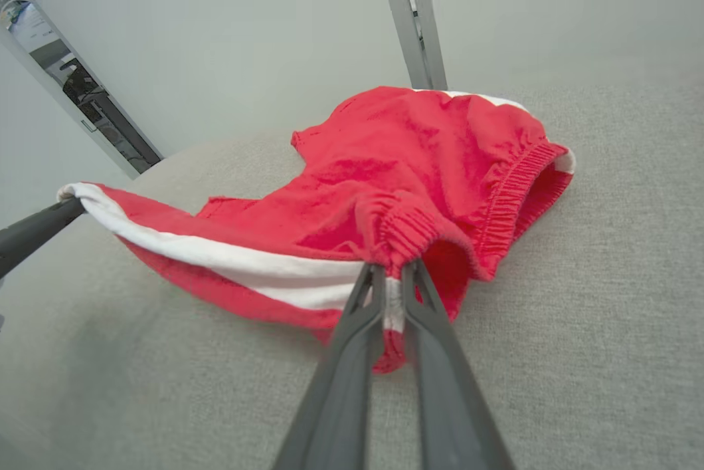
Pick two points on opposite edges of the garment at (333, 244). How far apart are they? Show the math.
True size: about 24.3 cm
Opposite edges: (187, 291), (572, 169)
Size in the image = sqrt((572 - 187)^2 + (291 - 169)^2) = 404 px
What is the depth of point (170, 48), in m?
0.840
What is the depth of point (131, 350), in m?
0.265
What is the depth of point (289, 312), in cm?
14.9
